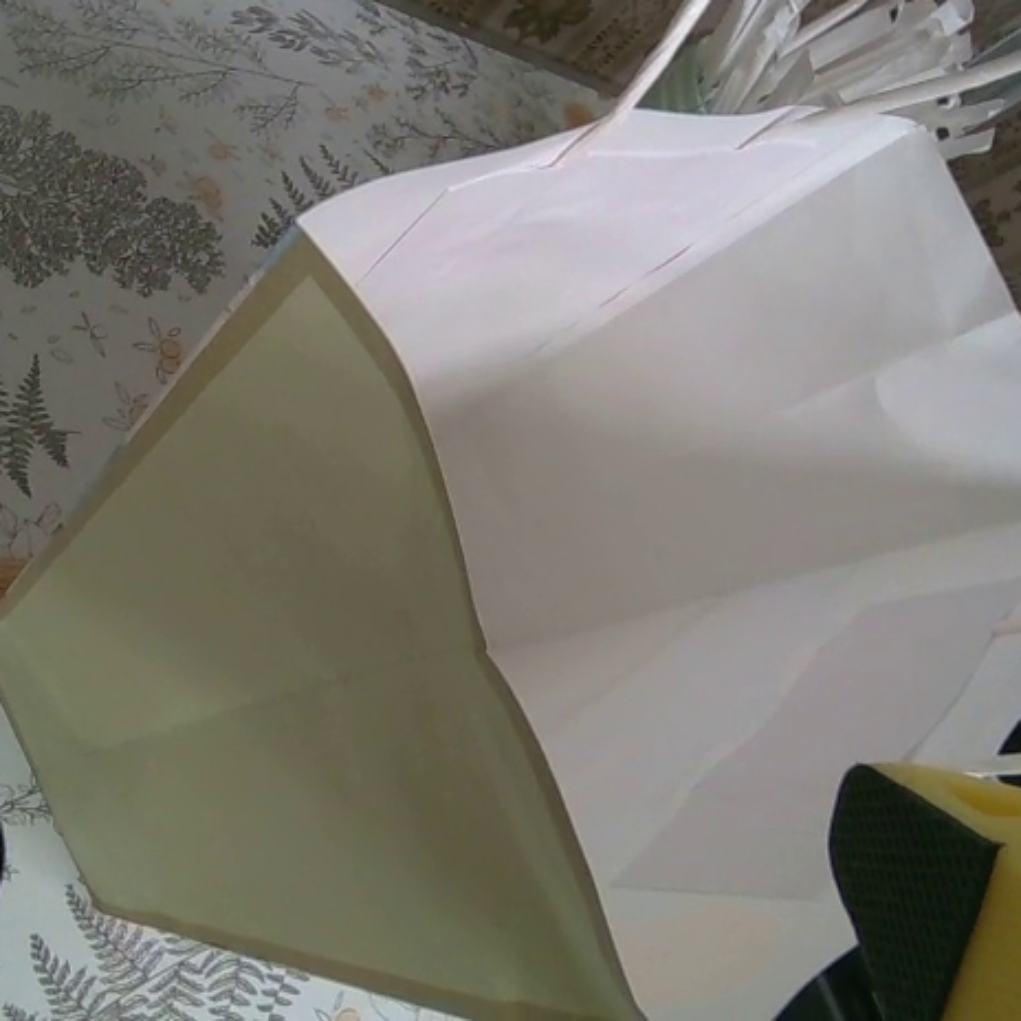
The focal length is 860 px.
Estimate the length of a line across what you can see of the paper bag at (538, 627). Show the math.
Actual size: about 25.4 cm
Opposite edges: (282, 960), (924, 129)
Size in the image = sqrt((924 - 282)^2 + (960 - 129)^2) = 1050 px
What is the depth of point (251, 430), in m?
0.124
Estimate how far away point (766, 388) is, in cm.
26.7
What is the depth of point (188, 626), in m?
0.166
